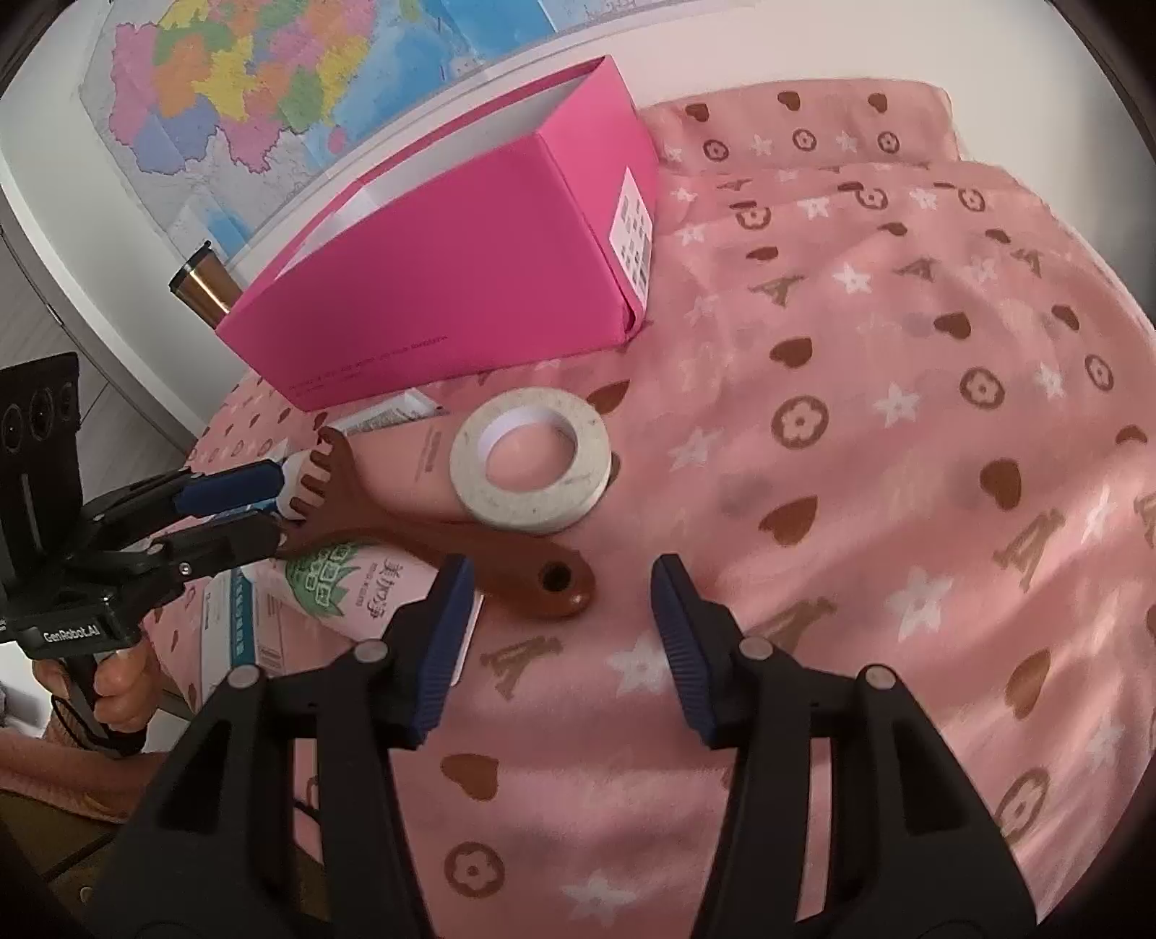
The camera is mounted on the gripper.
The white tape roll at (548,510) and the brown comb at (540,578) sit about 2.5 cm from each other.
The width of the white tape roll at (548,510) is 6.0 cm.
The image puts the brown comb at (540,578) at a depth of 12.9 cm.
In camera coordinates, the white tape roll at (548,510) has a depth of 14.6 cm.
